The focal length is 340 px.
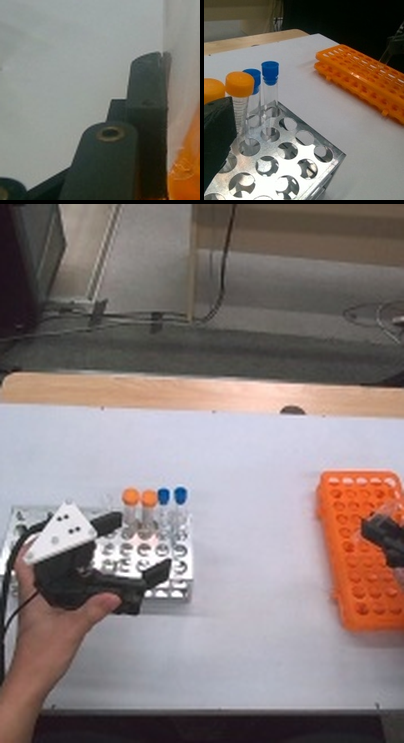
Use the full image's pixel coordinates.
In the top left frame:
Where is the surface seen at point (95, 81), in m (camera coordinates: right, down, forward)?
(-0.003, -0.016, 0.290)

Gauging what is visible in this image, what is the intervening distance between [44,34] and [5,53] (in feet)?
0.133

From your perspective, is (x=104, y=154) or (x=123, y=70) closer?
(x=104, y=154)

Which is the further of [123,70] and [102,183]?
[123,70]

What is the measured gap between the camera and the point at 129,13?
1.144ft

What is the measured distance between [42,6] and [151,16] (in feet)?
0.410

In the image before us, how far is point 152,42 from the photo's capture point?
310 millimetres

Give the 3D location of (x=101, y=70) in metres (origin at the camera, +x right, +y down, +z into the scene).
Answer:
(0.002, -0.026, 0.298)

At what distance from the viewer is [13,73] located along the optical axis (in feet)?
1.039

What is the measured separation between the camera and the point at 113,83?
0.284 metres

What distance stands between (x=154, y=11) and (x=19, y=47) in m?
0.138

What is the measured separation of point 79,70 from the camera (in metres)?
0.303

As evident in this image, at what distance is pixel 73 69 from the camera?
306 millimetres

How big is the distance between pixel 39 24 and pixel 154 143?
1.020ft

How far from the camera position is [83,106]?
0.895ft

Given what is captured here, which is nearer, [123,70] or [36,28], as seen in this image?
[123,70]

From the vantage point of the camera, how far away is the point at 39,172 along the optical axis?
0.788 ft

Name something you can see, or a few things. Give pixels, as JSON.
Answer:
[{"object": "clear tube", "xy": [199, 22]}]
